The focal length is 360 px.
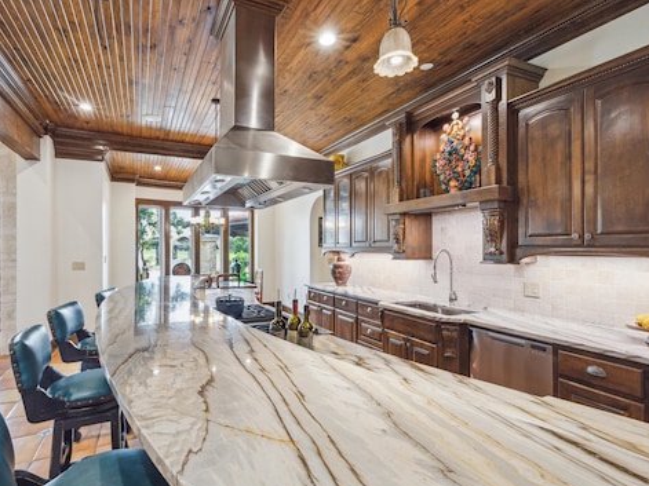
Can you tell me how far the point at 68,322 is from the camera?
2088 mm

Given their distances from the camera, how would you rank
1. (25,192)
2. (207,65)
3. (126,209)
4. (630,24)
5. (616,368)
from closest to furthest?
(616,368) < (630,24) < (207,65) < (25,192) < (126,209)

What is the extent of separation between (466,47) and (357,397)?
2.87 metres

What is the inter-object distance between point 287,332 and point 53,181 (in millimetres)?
4343

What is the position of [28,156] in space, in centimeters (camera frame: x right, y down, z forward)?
(-348, -102, 389)

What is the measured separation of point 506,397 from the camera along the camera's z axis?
1224 mm

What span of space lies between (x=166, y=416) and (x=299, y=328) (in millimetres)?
1104

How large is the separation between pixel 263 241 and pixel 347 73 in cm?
488

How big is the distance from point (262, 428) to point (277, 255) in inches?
274

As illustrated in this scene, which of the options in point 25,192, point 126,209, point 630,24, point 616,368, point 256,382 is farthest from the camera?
point 126,209

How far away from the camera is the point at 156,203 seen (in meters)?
7.19

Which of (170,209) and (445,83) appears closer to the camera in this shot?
(445,83)

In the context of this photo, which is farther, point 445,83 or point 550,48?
point 445,83

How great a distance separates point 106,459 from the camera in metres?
1.05

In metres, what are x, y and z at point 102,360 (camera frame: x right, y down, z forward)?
(-0.81, 0.43, 1.23)

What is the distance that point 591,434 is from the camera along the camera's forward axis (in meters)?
1.00

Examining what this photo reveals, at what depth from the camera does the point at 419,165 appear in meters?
3.78

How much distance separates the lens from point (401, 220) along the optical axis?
378 cm

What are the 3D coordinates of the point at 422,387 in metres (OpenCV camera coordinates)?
(0.30, 0.46, 1.20)

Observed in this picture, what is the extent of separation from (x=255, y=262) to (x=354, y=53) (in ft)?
17.5

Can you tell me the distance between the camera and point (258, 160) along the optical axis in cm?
207

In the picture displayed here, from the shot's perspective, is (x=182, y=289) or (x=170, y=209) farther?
(x=170, y=209)

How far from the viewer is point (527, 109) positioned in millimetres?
2739
